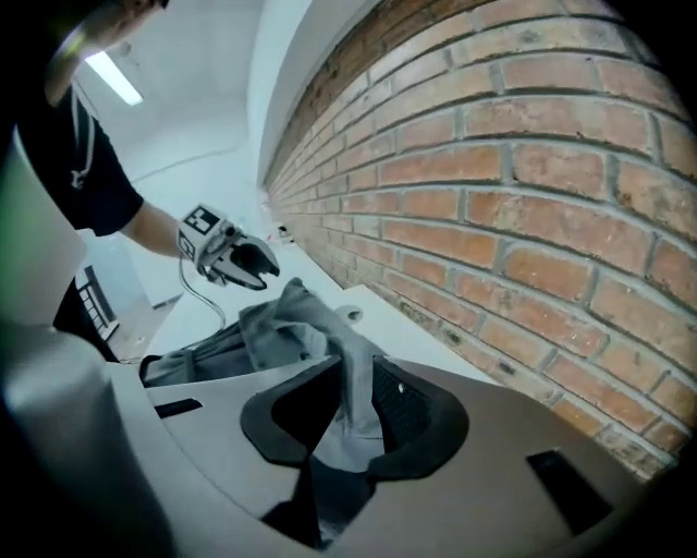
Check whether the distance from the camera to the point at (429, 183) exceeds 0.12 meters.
yep

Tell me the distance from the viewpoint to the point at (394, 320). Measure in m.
Somewhere near 0.303 meters.

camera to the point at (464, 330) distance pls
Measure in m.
That's 0.254 meters.

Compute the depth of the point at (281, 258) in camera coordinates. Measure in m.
Roughly 0.772 meters from the viewpoint.

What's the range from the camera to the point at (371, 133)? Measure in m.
Roughly 0.282 meters.

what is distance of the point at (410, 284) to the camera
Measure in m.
Estimated at 0.341 meters.

